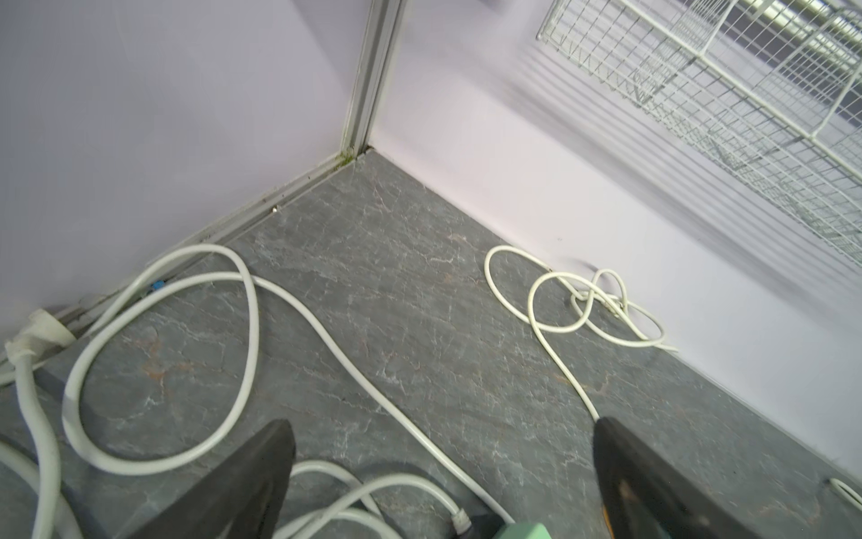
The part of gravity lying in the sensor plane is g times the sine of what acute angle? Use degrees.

46°.

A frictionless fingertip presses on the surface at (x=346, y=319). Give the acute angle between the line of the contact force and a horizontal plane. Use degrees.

90°.

